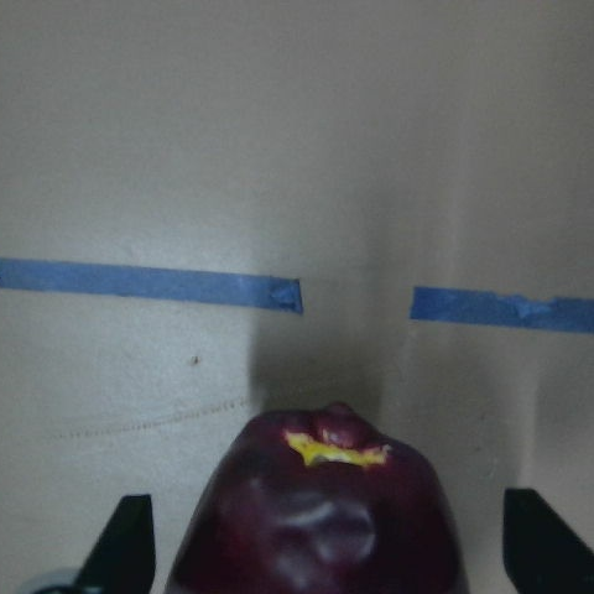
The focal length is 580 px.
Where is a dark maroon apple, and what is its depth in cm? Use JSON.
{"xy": [317, 504], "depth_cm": 13.1}
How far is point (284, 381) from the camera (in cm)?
17.9
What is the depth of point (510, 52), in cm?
15.0
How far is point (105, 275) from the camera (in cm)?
18.0
